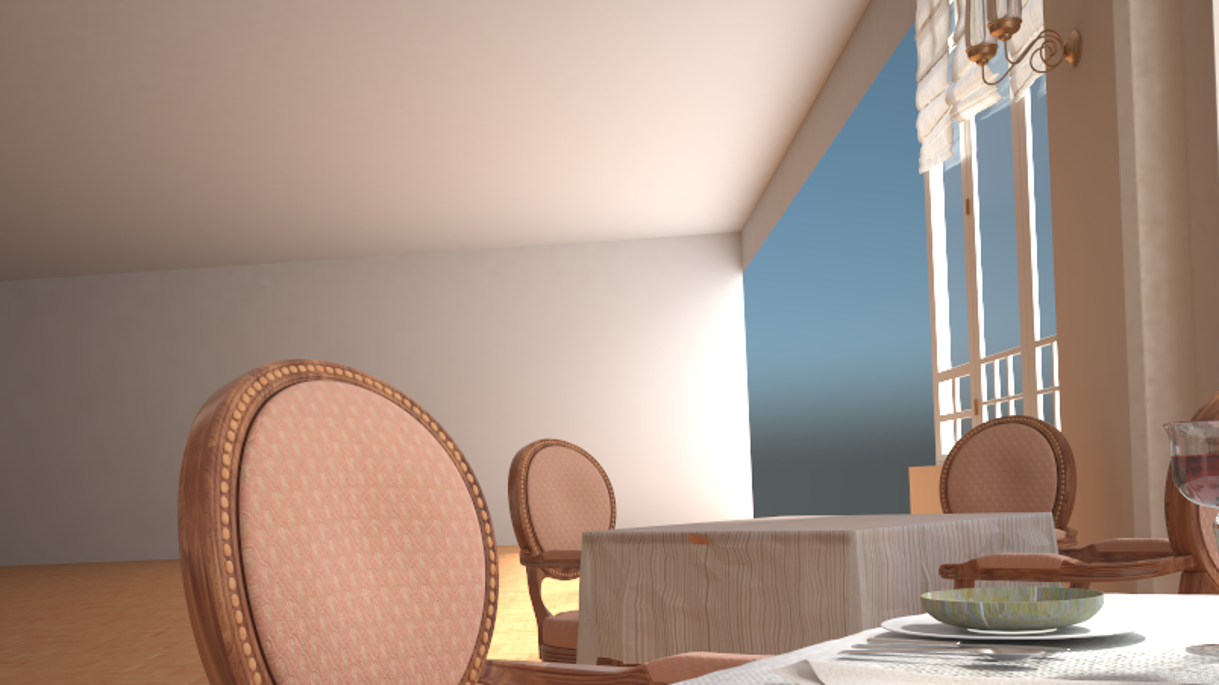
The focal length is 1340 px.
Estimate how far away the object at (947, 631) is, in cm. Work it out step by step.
Edges: (882, 628), (1135, 626)
Actual size ~ 17.4 cm
Size in the image = sqrt((1135 - 882)**2 + (628 - 626)**2) = 253 px
Depth = focal length * actual size / size in the image = 1340 * 17.4 / 253 = 92.2 cm
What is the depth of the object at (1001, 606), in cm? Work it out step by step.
Edges: (922, 604), (1102, 604)
Actual size ~ 12.4 cm
Size in the image = 1102 - 922 = 180 px
Depth = focal length * actual size / size in the image = 1340 * 12.4 / 180 = 92.3 cm
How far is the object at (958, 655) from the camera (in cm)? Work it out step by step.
Edges: (851, 648), (1045, 659)
Actual size ~ 11.8 cm
Size in the image = sqrt((1045 - 851)**2 + (659 - 648)**2) = 194 px
Depth = focal length * actual size / size in the image = 1340 * 11.8 / 194 = 81.5 cm
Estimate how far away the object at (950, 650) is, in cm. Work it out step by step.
Edges: (851, 646), (1056, 654)
Actual size ~ 12.7 cm
Size in the image = sqrt((1056 - 851)**2 + (654 - 646)**2) = 205 px
Depth = focal length * actual size / size in the image = 1340 * 12.7 / 205 = 83.0 cm
